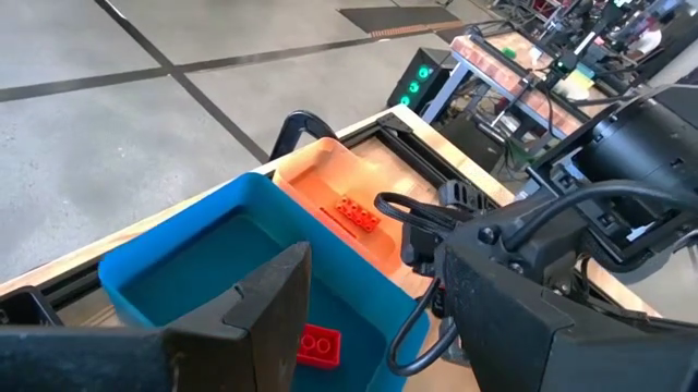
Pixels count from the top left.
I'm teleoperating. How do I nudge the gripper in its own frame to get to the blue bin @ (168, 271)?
7.5 inches left, then 5.1 inches down, then 8.1 inches forward
